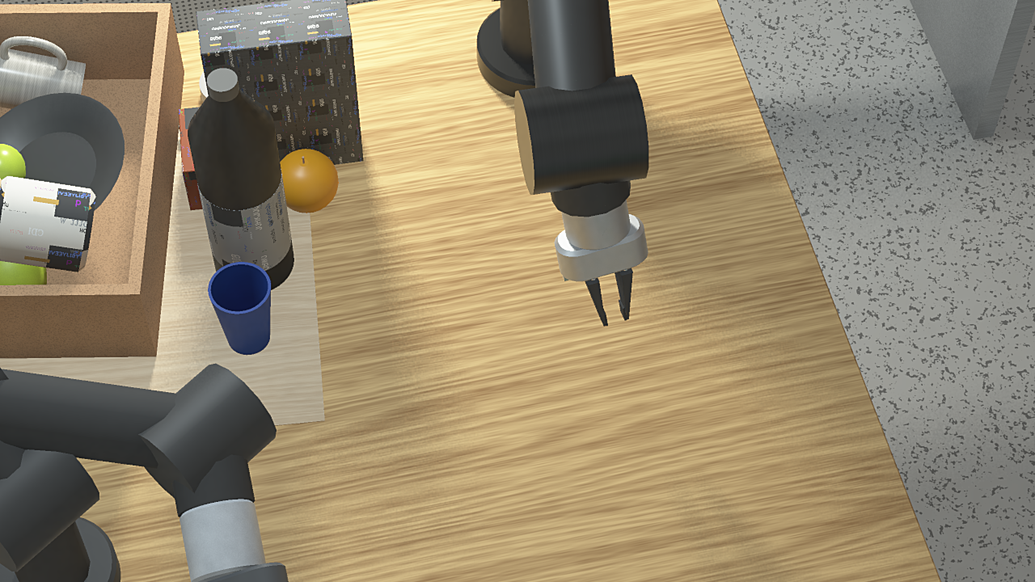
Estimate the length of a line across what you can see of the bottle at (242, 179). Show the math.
True size ≈ 8.6 cm
Endpoints: (198, 188), (280, 172)
Size in the image = √((280 - 198)² + (188 - 172)²) = 84 px
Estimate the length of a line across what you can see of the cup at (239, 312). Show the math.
True size ≈ 10.0 cm
Endpoints: (239, 262), (239, 352)
Size in the image = 352 - 262 = 90 px
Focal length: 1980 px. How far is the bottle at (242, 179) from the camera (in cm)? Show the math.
Distance from the camera = focal length × true size / size in the image = 1980 × 8.6 / 84 = 202.7 cm
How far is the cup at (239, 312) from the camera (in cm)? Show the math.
Distance from the camera = focal length × true size / size in the image = 1980 × 10.0 / 90 = 220.0 cm
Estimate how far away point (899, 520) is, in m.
2.024
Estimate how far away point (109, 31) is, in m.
2.270
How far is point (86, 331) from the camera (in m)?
2.082
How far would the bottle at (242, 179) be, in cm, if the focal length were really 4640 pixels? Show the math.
Distance from the camera = focal length × true size / size in the image = 4640 × 8.6 / 84 = 475.0 cm
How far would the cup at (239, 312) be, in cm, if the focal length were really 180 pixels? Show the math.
Distance from the camera = focal length × true size / size in the image = 180 × 10.0 / 90 = 20.0 cm
